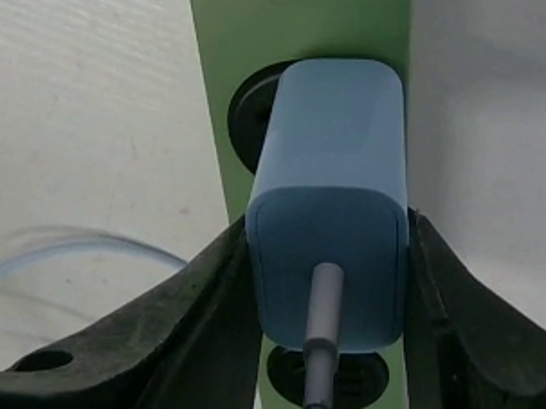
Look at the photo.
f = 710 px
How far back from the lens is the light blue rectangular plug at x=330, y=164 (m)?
0.120 m from the camera.
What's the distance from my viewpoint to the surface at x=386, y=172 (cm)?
11.8 cm, roughly.
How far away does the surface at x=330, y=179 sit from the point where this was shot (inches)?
4.6 in from the camera.
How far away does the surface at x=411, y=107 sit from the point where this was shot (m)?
Roughly 0.183 m from the viewpoint.
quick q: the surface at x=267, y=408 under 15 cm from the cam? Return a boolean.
False
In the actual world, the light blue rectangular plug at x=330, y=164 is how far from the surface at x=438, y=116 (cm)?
It's about 7.4 cm.
